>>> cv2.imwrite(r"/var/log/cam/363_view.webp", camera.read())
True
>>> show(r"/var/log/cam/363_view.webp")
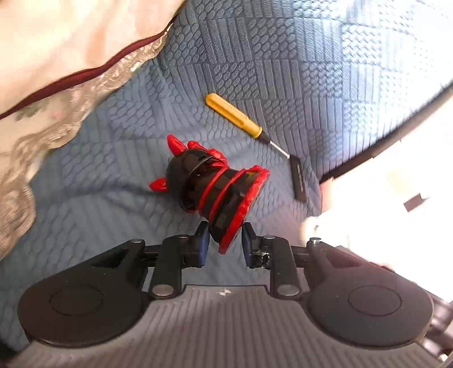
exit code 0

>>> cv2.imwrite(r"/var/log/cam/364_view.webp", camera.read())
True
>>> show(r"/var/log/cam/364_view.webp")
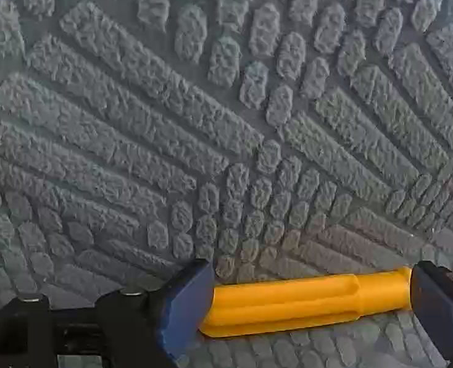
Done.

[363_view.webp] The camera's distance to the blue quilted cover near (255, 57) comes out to 24.8 centimeters.
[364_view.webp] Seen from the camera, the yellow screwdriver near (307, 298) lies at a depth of 15.6 centimeters.
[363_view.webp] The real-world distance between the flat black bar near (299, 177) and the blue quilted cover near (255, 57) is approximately 19.5 centimeters.
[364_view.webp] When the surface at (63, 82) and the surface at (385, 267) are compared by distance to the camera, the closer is the surface at (63, 82).
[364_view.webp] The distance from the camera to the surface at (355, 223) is 15.7 centimeters.
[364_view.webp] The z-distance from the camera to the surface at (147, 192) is 12.7 centimeters.
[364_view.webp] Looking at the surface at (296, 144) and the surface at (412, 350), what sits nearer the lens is the surface at (296, 144).
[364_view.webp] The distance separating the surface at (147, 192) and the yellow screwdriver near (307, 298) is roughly 6.8 centimeters.
